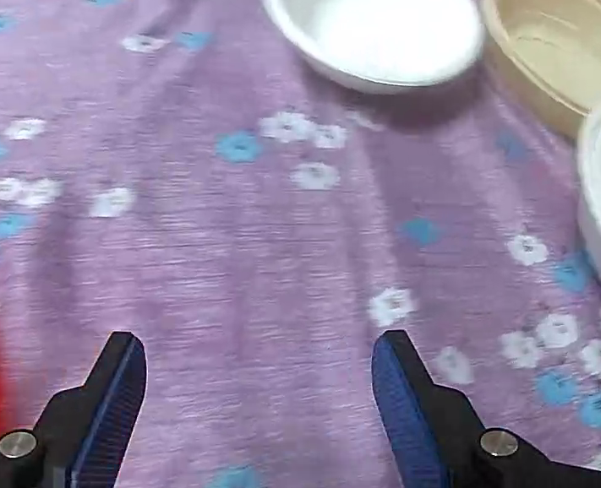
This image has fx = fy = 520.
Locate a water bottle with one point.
This photo doesn't show any water bottle.
Depth estimate for the point at (536,142), please. Report lengths in cm.
29.6 cm
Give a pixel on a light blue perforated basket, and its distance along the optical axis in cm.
No light blue perforated basket in view, so I can't say.
What distance is the point at (105,262) from the camera at, in cm?
22.6 cm
